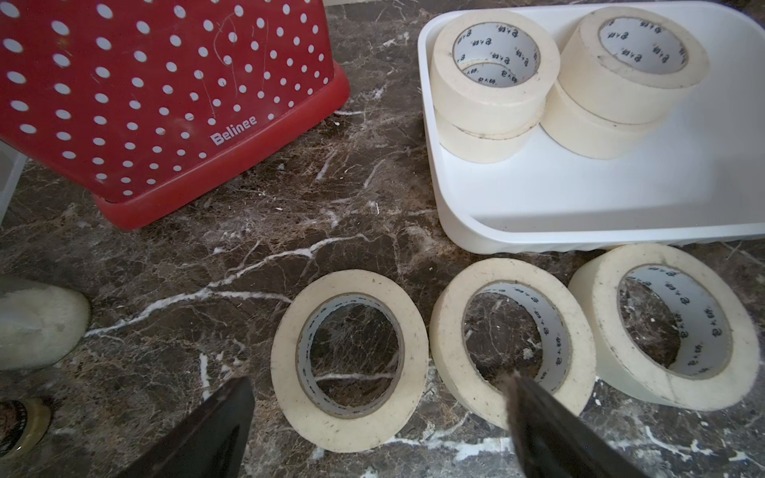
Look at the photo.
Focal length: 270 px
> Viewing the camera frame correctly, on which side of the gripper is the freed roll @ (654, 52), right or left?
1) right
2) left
1
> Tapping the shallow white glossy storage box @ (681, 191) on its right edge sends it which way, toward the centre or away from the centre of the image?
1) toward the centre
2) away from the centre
1
